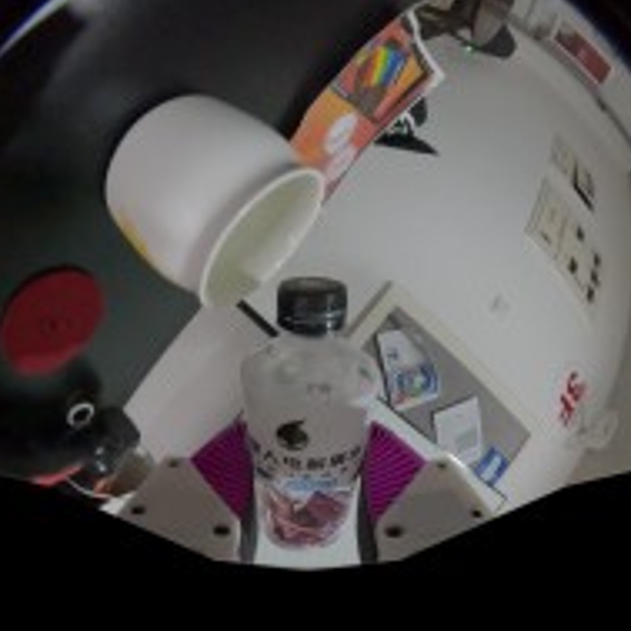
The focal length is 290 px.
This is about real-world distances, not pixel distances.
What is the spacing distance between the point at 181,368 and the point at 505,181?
1.766m

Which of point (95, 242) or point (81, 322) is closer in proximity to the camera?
point (95, 242)

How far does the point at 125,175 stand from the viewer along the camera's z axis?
9.1cm

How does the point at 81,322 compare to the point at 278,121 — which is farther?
the point at 278,121

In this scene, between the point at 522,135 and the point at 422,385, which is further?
the point at 522,135

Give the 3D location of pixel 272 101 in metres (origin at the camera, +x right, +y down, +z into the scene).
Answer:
(-0.030, -0.151, 0.164)

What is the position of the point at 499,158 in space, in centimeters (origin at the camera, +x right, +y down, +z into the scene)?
(101.5, -84.4, 117.9)

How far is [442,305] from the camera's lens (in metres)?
1.092

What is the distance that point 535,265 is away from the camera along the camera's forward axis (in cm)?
111.8

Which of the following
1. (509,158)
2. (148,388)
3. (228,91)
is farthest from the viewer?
(509,158)

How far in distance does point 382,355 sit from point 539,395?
883mm

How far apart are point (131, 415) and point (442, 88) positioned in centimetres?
240.5

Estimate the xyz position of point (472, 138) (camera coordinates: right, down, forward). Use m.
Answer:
(0.861, -0.946, 1.187)

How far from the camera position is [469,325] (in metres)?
1.086

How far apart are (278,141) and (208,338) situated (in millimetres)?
1024

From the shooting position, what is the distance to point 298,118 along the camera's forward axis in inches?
8.11

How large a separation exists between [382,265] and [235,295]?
101.5 cm

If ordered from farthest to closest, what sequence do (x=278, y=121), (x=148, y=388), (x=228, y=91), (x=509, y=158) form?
(x=509, y=158) > (x=148, y=388) > (x=278, y=121) > (x=228, y=91)

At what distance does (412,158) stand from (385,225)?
0.397 metres

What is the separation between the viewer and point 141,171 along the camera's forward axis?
8.9 centimetres

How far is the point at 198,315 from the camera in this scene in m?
1.046

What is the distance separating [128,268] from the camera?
0.173 m

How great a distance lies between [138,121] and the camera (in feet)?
0.294
